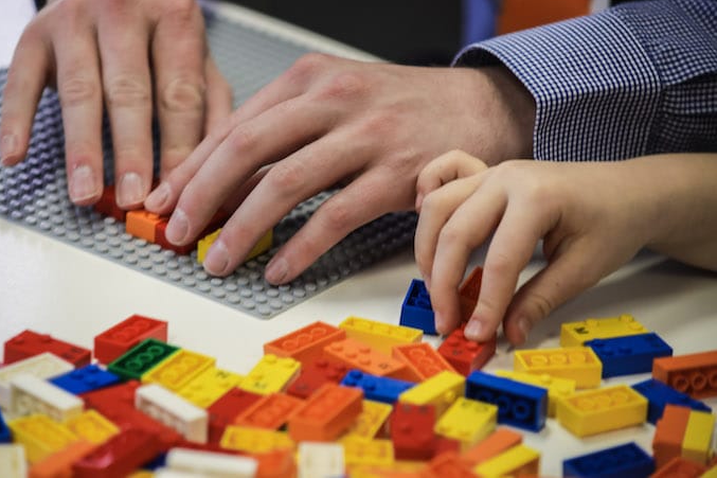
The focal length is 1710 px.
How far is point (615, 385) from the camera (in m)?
0.613
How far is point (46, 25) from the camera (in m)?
0.775
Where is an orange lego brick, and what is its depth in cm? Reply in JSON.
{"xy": [305, 341], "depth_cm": 62.1}
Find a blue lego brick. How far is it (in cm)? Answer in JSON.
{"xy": [629, 353], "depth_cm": 61.9}
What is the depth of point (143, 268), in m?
0.671
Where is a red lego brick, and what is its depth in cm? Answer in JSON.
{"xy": [43, 346], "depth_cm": 60.3}
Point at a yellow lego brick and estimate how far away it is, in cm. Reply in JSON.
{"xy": [602, 410], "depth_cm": 58.5}
